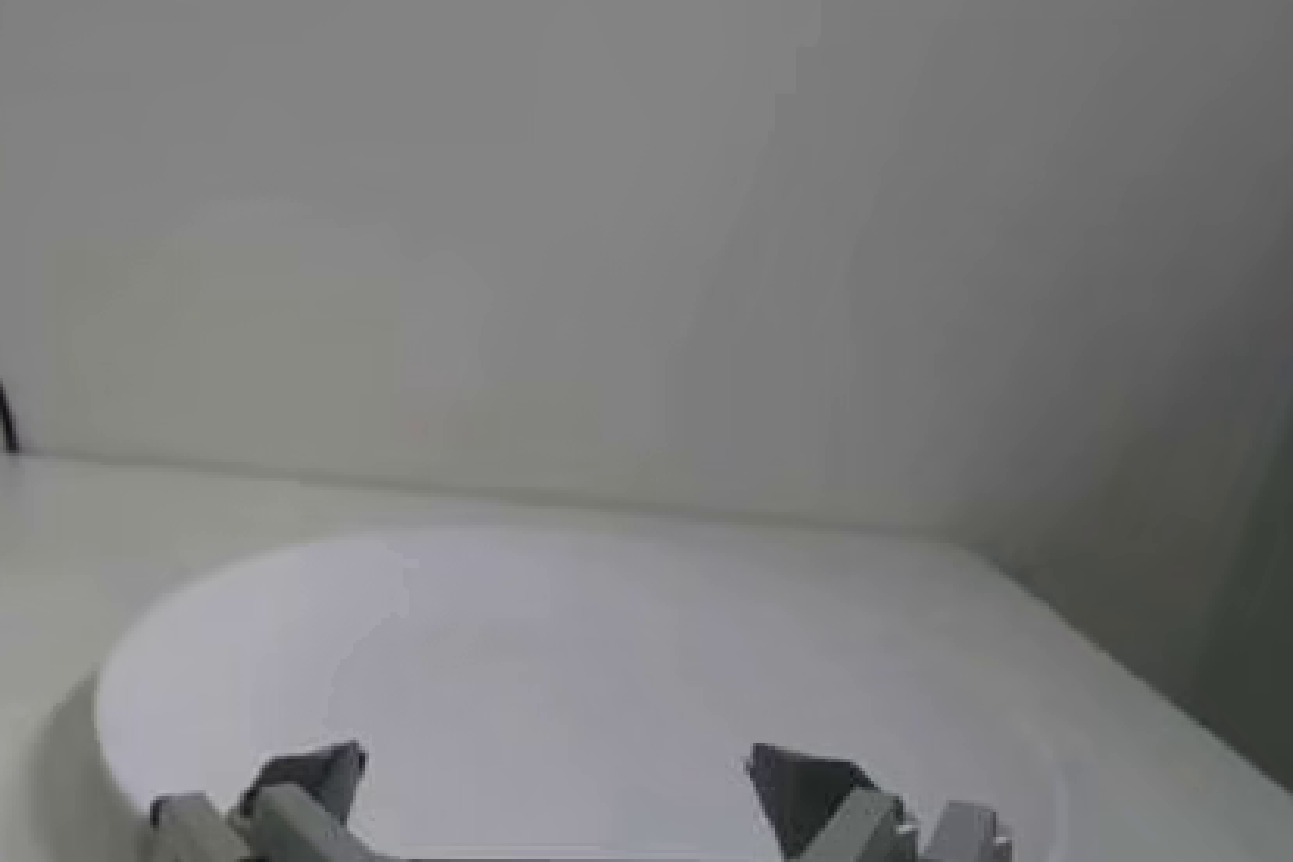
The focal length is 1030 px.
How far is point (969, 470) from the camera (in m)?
0.656
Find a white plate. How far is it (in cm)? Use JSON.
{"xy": [557, 673], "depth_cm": 41.3}
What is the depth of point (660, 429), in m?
0.652
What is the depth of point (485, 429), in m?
0.656
